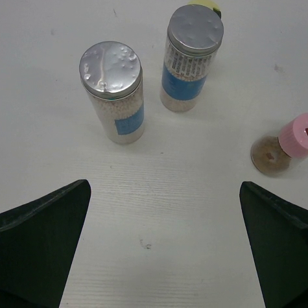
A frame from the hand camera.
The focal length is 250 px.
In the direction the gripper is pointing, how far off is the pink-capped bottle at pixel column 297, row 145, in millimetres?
approximately 109 millimetres

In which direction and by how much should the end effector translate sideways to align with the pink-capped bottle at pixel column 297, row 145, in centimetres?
14.3 centimetres to the right

